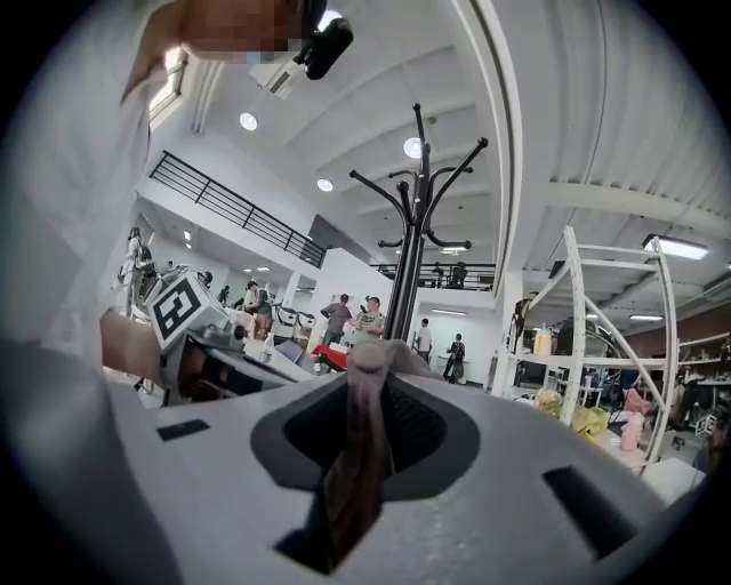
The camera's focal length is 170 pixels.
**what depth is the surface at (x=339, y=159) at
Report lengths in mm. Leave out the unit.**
4940

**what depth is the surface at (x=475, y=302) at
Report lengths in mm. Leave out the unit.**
4511

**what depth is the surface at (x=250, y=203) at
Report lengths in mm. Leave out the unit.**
4282

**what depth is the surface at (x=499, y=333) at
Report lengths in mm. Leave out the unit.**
4387

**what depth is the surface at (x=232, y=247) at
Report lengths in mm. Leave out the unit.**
4509

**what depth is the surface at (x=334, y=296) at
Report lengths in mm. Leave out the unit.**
5270

